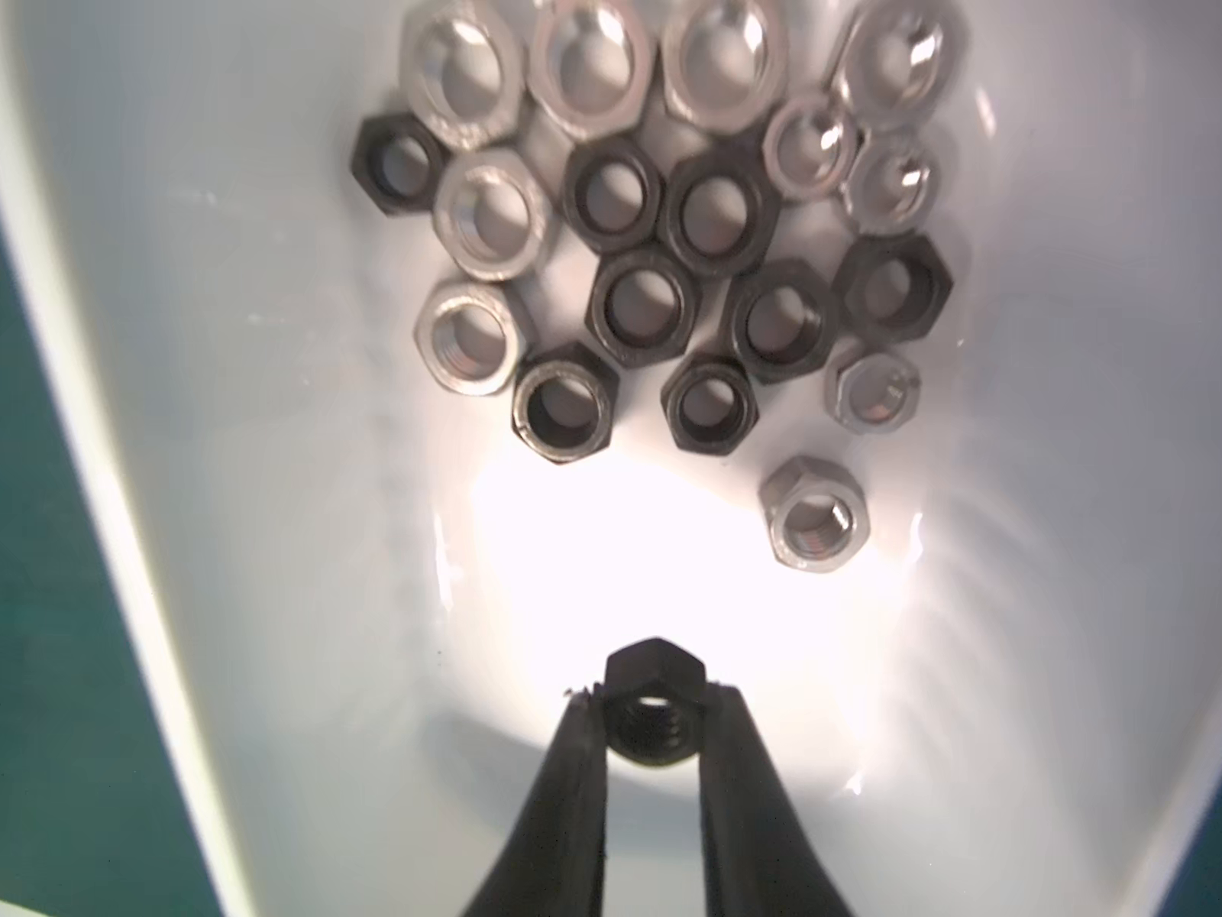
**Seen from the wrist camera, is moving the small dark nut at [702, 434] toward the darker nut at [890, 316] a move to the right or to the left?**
right

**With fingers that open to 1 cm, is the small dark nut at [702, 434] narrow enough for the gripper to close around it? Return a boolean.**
false

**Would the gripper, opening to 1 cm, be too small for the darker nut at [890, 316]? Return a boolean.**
true

